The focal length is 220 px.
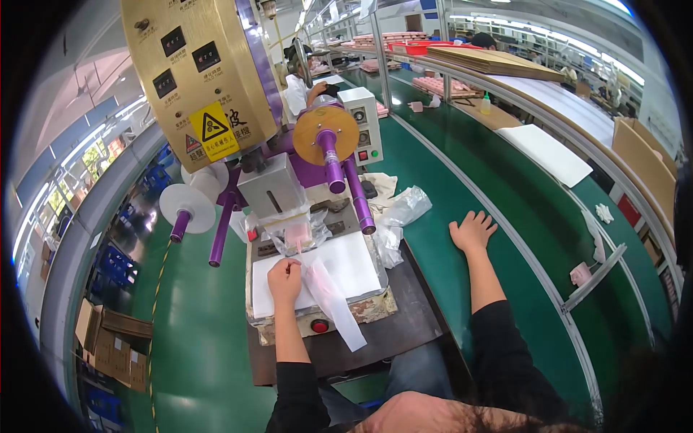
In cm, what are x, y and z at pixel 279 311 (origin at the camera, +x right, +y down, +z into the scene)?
(-17.0, 22.7, 45.9)

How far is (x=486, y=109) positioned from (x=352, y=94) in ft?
3.398

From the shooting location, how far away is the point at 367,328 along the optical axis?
52.8 cm

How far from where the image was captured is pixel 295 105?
1454 mm

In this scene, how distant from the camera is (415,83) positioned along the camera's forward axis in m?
1.593

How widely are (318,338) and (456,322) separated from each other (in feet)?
1.151

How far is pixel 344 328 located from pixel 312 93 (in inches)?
65.07

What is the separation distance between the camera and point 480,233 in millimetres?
537

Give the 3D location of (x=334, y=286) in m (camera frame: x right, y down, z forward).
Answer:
(-0.043, 0.174, 0.510)

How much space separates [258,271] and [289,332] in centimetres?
21.8

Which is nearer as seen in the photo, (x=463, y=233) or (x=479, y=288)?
(x=479, y=288)

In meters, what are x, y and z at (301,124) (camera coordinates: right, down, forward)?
(-0.109, -0.187, 0.433)

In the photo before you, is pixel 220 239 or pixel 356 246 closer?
pixel 220 239

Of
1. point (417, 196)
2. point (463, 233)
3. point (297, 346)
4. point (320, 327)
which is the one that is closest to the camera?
point (297, 346)

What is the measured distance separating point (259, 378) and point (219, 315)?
1.795 metres

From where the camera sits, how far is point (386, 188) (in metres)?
0.750

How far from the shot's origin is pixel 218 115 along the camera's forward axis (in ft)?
0.781

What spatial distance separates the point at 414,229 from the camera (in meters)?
0.647

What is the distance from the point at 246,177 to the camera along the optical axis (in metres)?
0.443

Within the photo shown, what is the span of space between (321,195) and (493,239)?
55.9 centimetres

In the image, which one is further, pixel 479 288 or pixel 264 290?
pixel 264 290

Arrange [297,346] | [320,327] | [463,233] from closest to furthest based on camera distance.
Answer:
1. [297,346]
2. [320,327]
3. [463,233]

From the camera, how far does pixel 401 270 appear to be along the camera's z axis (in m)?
0.627
